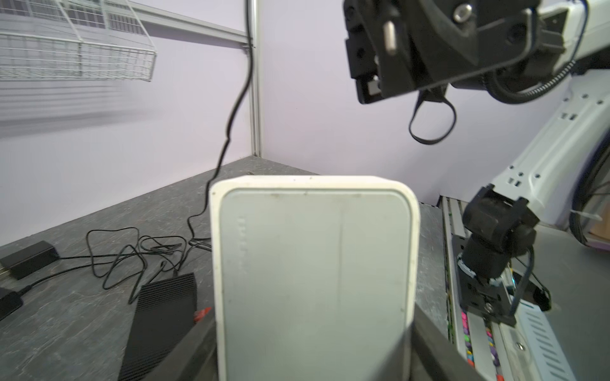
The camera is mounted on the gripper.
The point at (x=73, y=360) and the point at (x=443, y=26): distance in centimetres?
43.4 cm.
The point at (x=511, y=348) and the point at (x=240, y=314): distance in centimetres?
40.1 cm.
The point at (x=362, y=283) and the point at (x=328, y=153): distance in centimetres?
75.1 cm.
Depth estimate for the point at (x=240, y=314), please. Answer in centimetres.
7.2 cm.
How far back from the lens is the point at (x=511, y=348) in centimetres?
28.9 cm.
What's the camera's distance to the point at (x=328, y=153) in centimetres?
80.5 cm.
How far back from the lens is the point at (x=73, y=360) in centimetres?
24.2 cm.
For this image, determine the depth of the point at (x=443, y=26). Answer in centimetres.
9.3 cm.
